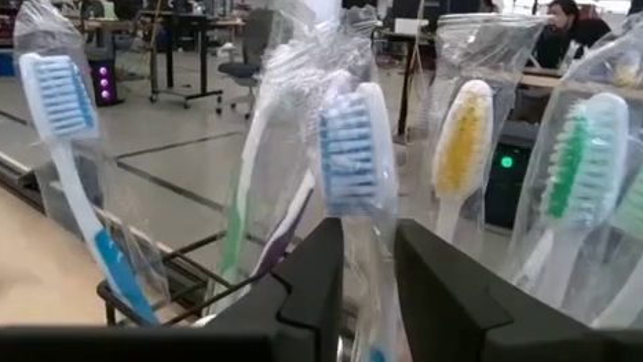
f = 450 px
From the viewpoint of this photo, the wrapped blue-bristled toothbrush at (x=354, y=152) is 10.7 cm away.
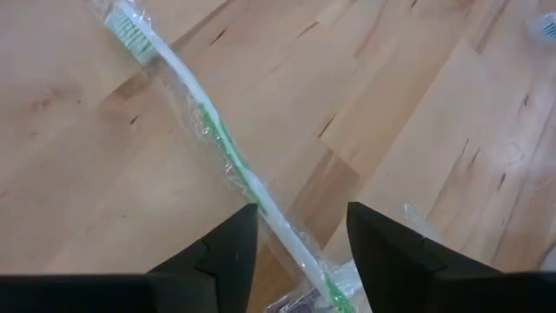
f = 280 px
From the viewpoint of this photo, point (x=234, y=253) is 6.7 cm away.
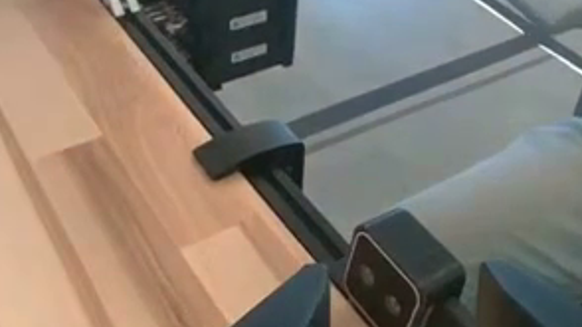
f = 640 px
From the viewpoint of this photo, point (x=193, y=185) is 36.6 cm away.
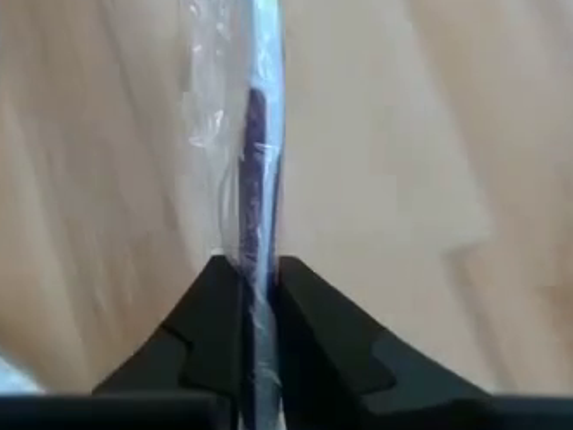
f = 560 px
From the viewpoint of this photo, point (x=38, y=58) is 15.2 cm away.
